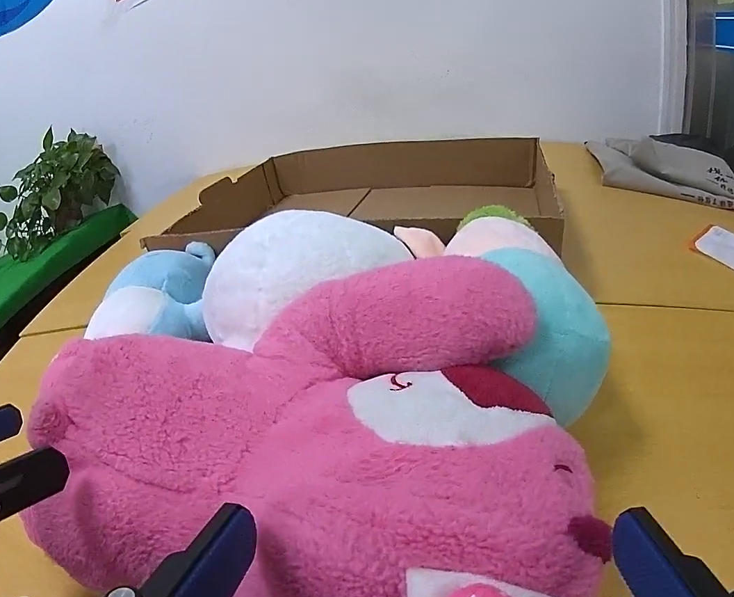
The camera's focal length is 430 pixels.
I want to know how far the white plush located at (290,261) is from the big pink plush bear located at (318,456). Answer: 15.0 centimetres
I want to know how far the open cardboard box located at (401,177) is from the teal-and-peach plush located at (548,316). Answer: 53.8 centimetres
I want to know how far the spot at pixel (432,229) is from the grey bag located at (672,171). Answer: 58.0 centimetres
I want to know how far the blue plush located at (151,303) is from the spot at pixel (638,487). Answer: 37.7 centimetres
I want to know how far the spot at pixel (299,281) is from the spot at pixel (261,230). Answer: 5.4 centimetres
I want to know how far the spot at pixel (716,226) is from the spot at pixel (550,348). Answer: 52.2 centimetres
